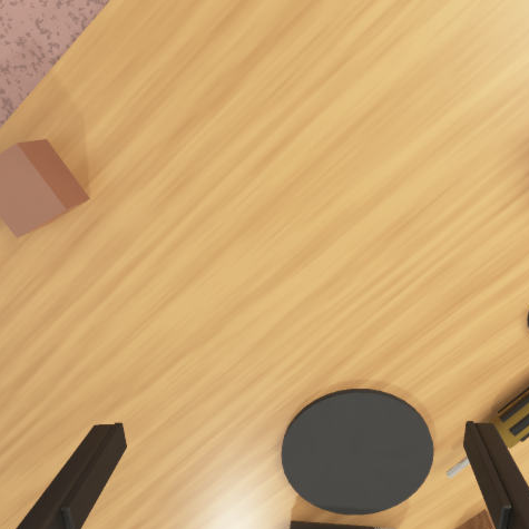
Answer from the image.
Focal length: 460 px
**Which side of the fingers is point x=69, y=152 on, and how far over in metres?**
About 0.106 meters left, I think.

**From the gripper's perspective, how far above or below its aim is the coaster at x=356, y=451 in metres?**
Offset is 0.091 meters down.

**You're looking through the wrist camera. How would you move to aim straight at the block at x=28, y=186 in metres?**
Jog 0.114 meters left and 0.064 meters up.

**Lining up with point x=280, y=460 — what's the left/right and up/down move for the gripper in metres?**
The move is 0.017 meters left and 0.100 meters down.

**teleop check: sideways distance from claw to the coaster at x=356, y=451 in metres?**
Roughly 0.027 meters right for the coaster at x=356, y=451.

